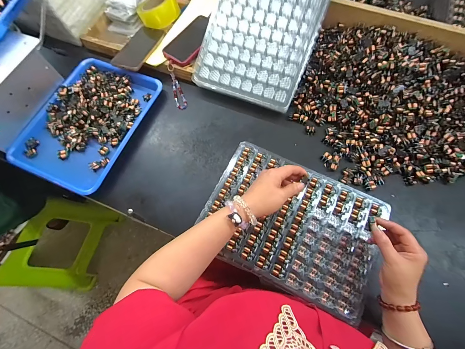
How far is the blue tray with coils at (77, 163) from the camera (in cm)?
56.8
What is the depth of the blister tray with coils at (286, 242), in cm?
46.4
